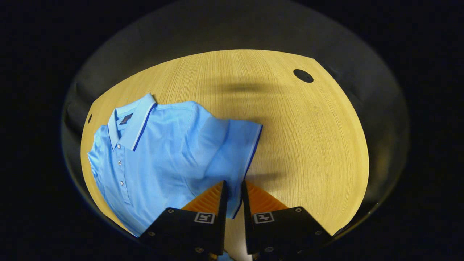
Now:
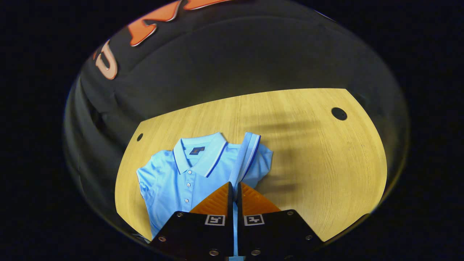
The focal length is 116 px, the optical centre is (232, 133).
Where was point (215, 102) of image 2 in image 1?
[157, 65]
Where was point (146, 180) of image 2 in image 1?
[94, 164]
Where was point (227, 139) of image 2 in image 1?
[157, 101]
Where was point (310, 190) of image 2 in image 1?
[267, 166]
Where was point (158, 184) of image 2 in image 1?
[101, 167]
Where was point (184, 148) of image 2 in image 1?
[116, 119]
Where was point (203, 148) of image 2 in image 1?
[132, 114]
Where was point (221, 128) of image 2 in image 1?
[154, 90]
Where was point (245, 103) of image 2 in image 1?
[188, 61]
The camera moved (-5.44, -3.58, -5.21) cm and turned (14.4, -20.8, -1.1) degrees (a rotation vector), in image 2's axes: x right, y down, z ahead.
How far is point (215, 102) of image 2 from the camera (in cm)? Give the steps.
Match in image 1: (157, 65)
Lens distortion: too large to triangulate
Depth ≈ 40.2 cm
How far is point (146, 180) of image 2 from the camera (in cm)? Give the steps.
Match in image 1: (94, 164)
Lens distortion: too large to triangulate
Depth ≈ 26.6 cm
